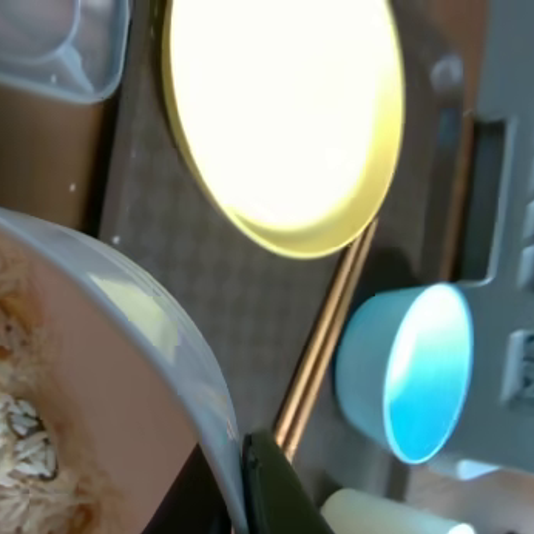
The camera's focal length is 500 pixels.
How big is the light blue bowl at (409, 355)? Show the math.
Physical size ≈ 11.3 cm
Opposite edges: (398, 455), (408, 288)
Size in the image = √((408 − 398)² + (455 − 288)²) = 167 px
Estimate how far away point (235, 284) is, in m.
0.272
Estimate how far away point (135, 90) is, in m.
0.220
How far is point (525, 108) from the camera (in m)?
0.425
